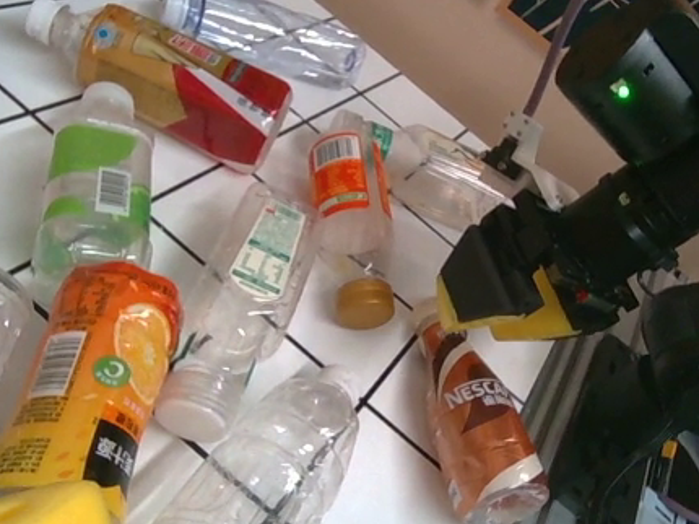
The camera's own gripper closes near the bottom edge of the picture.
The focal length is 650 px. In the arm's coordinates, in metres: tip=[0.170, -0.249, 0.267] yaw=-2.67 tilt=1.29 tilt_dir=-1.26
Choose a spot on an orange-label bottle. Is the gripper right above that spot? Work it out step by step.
Orange-label bottle: pixel (88, 375)
Spot straight below the gripper: below the picture
Gap right in the picture ≈ -0.062 m
Gap up in the picture ≈ 0.129 m
Picture right, in the arm's axes = (cos(yaw), sin(yaw)) = (cos(-2.67), sin(-2.67)) = (-0.891, -0.454)
Picture up, in the arm's axes = (-sin(yaw), cos(yaw)) = (0.454, -0.891)
Move = gap right · picture right + gap up · picture up = -0.062 · (-0.891, -0.454) + 0.129 · (0.454, -0.891) = (0.114, -0.087) m
New position = tip + move = (0.170, -0.249) + (0.114, -0.087) = (0.284, -0.336) m
Distance to move = √(0.114² + (-0.087)²) = 0.143 m
Lined up (within 0.02 m)? 0.143 ≥ 0.02, so no
